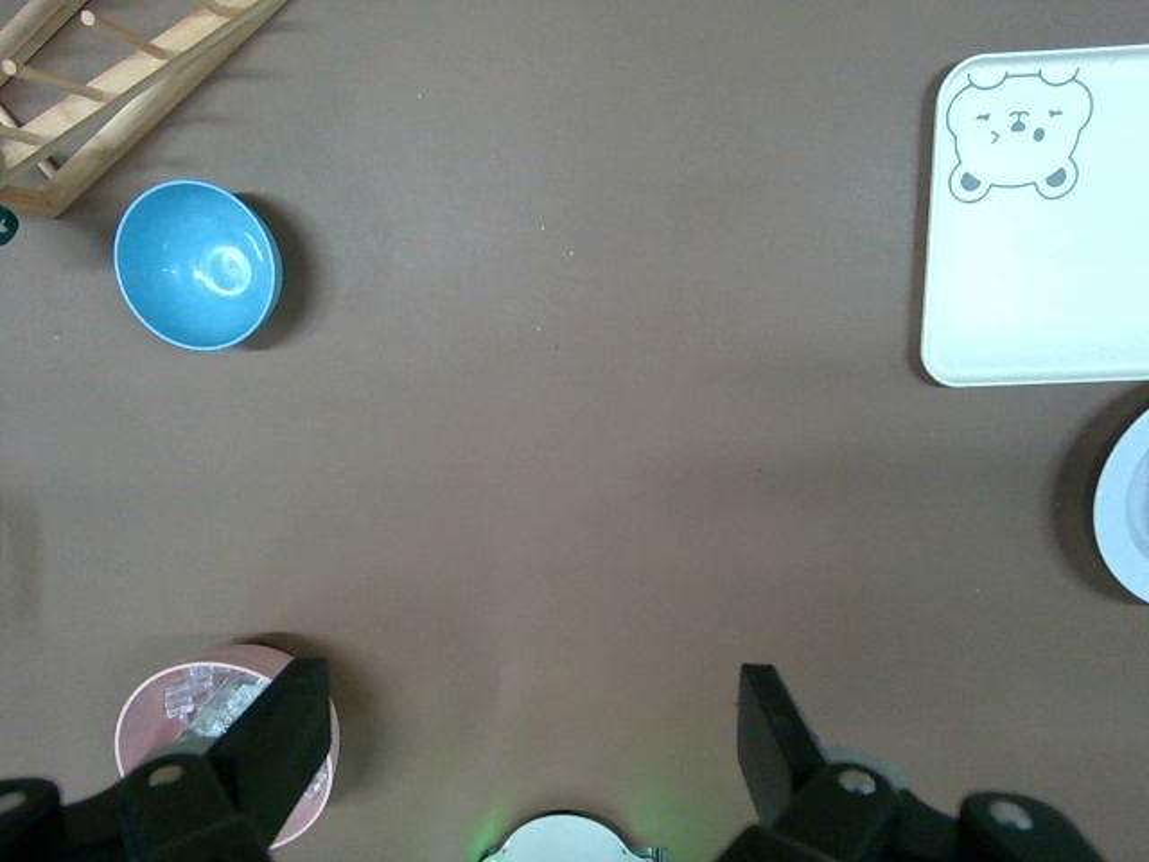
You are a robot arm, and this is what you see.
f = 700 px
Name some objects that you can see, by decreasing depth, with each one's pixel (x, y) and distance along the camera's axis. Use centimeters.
- pink bowl: [144, 724]; 65.5 cm
- blue bowl: [194, 263]; 59.7 cm
- wooden dish rack: [47, 162]; 59.1 cm
- white rectangular tray: [1038, 245]; 58.6 cm

